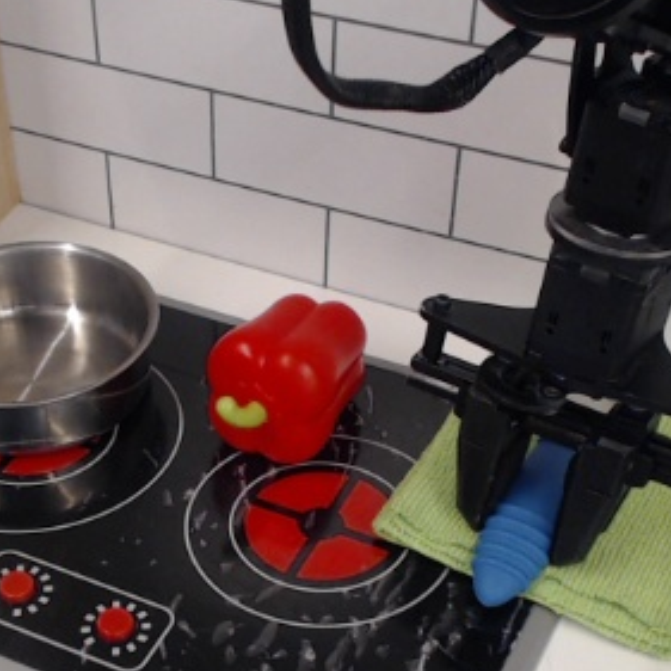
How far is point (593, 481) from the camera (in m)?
0.431
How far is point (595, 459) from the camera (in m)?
0.427
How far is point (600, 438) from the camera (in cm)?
42.9
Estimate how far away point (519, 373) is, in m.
0.444
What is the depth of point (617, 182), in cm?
38.5
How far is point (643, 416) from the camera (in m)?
0.427
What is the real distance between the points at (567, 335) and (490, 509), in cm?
7.2
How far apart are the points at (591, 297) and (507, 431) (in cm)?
5.4
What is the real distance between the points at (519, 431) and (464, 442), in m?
0.021
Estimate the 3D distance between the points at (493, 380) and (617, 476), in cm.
4.7
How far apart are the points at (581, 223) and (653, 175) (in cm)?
2.5
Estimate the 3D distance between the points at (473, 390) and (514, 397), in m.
0.013
